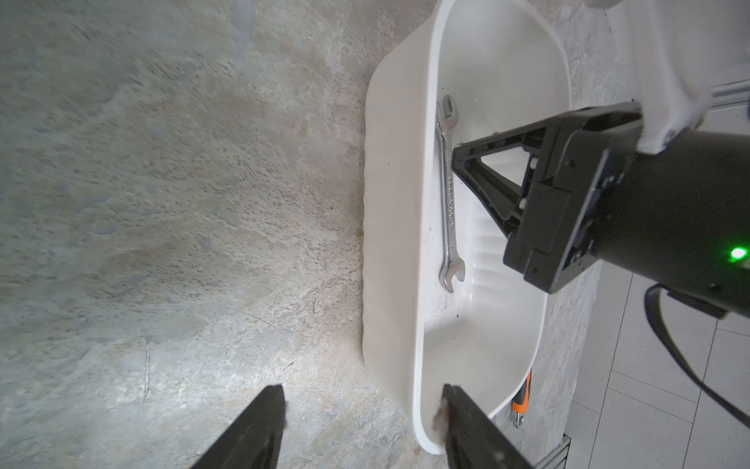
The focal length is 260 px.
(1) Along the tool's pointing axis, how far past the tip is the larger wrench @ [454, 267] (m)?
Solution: 0.131 meters
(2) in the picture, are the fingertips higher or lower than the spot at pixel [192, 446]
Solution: higher
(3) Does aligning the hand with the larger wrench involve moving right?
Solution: yep
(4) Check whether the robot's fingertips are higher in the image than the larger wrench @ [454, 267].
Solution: nope
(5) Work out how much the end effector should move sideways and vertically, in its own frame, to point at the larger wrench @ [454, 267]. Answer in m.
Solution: 0.077 meters right, then 0.033 meters down
